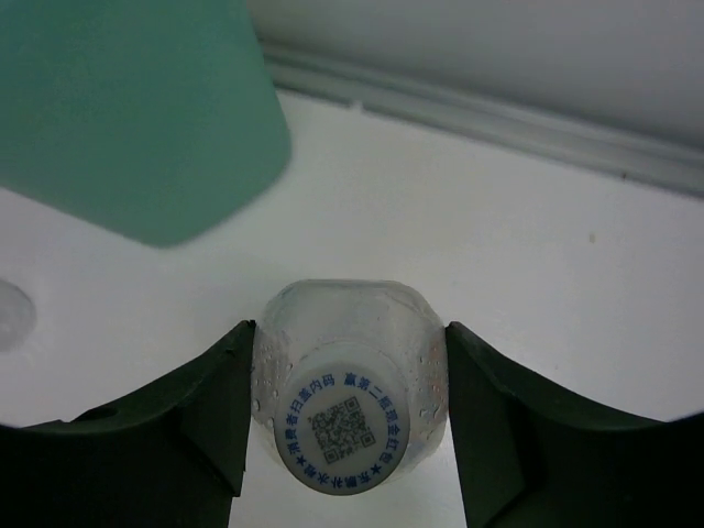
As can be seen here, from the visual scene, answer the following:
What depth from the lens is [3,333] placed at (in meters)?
0.399

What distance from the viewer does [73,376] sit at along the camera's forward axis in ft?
1.259

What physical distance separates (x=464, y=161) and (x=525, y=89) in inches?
4.00

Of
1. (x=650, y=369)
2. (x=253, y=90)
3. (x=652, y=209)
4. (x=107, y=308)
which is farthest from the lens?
(x=107, y=308)

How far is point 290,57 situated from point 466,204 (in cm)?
25.1

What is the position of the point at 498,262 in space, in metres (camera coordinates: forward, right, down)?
(0.374, 0.120, -0.006)

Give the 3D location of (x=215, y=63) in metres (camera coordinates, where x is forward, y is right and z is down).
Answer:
(0.247, -0.083, -0.119)

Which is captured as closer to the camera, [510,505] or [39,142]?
[510,505]

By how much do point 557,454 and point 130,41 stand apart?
0.764ft

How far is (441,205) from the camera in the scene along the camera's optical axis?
391mm

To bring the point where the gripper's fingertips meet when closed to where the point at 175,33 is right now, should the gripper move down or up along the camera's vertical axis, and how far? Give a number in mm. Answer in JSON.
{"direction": "up", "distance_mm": 139}

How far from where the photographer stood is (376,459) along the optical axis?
4.04 inches

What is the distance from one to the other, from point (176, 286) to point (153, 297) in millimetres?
24

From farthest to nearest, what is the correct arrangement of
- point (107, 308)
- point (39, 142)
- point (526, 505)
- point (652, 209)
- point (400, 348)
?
1. point (107, 308)
2. point (652, 209)
3. point (39, 142)
4. point (400, 348)
5. point (526, 505)

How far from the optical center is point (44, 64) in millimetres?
182

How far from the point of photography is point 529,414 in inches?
2.91

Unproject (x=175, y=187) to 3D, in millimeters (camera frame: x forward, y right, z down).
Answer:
(311, -133, -59)

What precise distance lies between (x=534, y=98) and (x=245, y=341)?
0.410m

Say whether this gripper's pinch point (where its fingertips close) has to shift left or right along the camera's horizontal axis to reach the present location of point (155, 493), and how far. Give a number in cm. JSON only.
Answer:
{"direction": "left", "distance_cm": 3.0}

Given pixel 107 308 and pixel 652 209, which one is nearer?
pixel 652 209

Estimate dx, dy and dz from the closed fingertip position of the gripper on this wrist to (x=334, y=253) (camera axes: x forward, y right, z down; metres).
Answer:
(0.240, -0.020, -0.036)

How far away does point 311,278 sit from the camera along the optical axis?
0.385m

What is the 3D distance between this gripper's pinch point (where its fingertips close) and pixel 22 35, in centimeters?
17.3

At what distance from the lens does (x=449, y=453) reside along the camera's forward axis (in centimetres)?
34.1

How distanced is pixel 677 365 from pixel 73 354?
515mm

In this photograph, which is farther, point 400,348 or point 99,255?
point 99,255

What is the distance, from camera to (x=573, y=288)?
362mm
